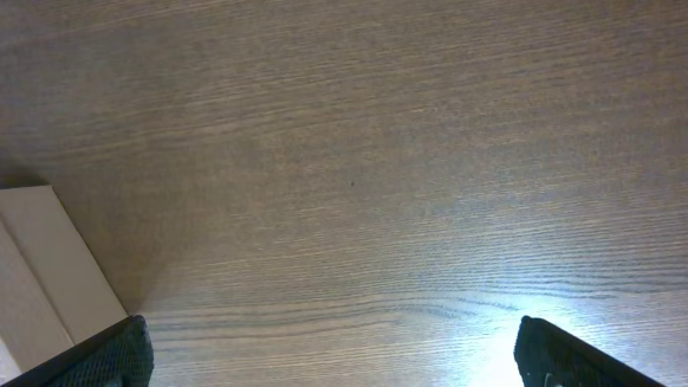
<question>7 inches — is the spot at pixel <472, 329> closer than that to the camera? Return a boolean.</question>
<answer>false</answer>
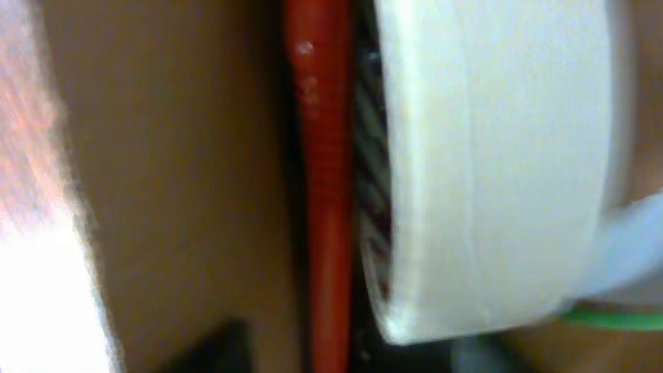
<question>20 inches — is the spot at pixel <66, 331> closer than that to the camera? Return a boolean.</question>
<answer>true</answer>
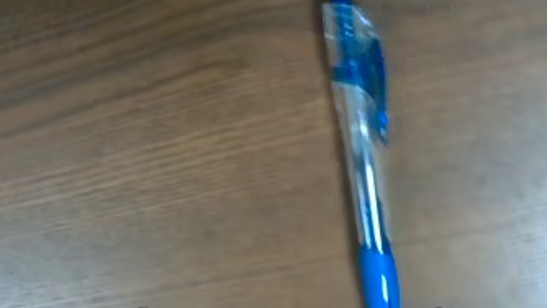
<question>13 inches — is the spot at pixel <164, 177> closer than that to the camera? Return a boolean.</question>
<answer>true</answer>
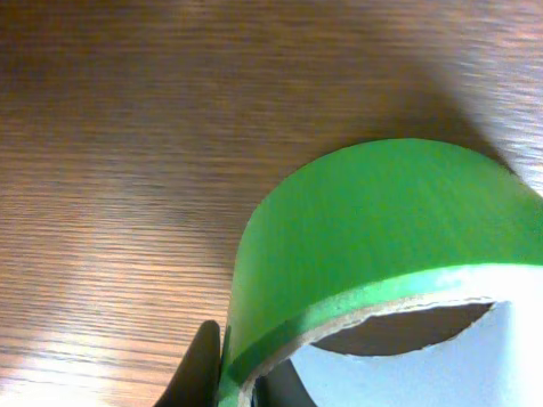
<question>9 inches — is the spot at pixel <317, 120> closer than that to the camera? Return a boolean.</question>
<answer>true</answer>
